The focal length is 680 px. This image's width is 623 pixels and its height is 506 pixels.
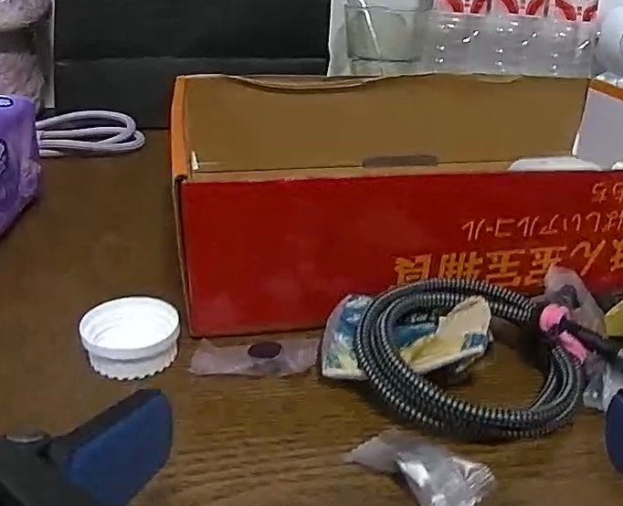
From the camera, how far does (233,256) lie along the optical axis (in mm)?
274

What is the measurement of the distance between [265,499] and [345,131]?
0.335 metres

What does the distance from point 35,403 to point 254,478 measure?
0.095 metres

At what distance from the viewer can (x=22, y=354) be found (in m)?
0.274

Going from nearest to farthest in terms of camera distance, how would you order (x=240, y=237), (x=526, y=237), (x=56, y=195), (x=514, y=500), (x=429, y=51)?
(x=514, y=500) < (x=240, y=237) < (x=526, y=237) < (x=56, y=195) < (x=429, y=51)

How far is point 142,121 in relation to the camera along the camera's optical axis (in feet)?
1.981

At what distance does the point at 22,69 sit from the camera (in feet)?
2.004

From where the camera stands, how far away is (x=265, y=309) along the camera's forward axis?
288mm

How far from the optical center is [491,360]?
10.82 inches

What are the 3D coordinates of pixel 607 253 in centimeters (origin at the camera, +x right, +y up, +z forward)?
(14.3, -0.1, 30.9)

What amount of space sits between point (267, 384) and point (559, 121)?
37.5 cm

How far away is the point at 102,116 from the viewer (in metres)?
0.575

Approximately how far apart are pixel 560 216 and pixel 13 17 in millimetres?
522

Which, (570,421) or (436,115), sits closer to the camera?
(570,421)

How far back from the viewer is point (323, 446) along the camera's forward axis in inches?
9.05

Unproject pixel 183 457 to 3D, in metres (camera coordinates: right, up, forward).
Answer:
(-0.045, -0.069, 0.223)

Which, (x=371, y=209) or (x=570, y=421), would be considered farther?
(x=371, y=209)

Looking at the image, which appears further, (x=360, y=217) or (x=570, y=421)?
(x=360, y=217)

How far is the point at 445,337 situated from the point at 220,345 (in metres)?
0.093

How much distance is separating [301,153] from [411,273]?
0.223 metres

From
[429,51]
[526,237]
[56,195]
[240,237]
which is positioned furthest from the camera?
[429,51]

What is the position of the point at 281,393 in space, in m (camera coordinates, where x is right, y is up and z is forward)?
(-0.012, -0.053, 0.256)

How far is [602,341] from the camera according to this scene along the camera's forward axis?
10.01 inches
